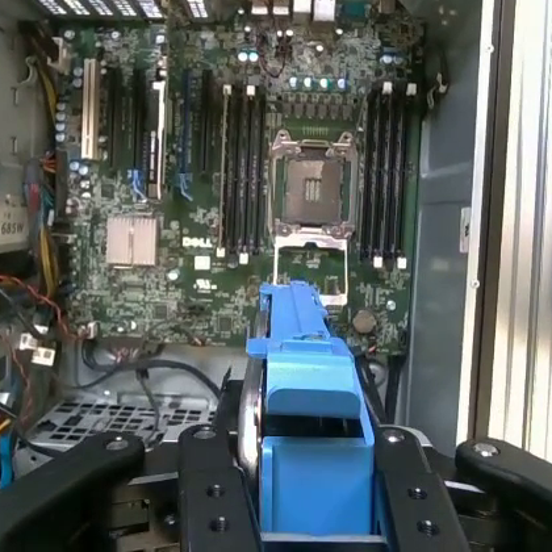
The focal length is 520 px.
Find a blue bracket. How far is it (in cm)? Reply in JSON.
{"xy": [317, 479], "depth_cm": 10.3}
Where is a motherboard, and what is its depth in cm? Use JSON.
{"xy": [235, 157], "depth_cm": 46.2}
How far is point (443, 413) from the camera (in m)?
0.352
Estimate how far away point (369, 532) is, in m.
0.102
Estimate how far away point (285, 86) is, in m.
0.458
